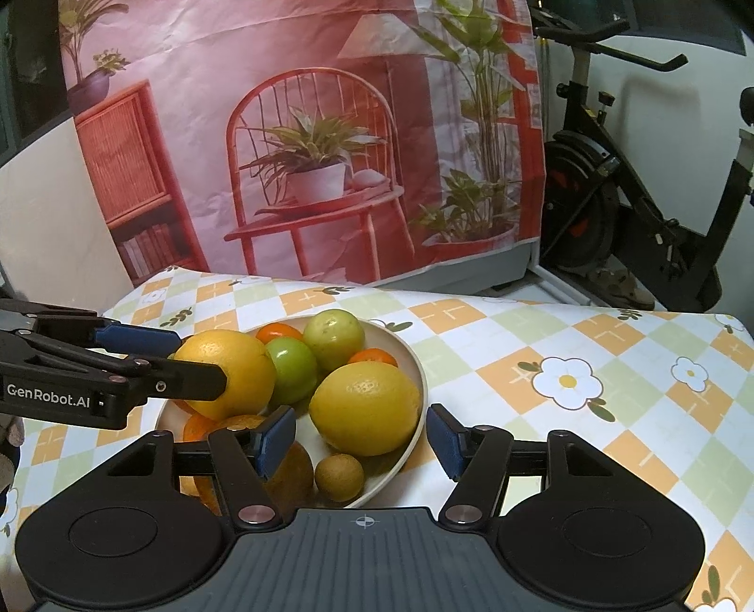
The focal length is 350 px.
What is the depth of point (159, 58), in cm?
49.2
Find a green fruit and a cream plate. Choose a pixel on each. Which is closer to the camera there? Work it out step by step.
Green fruit: pixel (294, 360), depth ≈ 23.4 cm
Cream plate: pixel (394, 345), depth ≈ 25.7 cm
Depths: 23.4 < 25.7
Closer to the camera: green fruit
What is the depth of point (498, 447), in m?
0.08
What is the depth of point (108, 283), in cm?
96.7
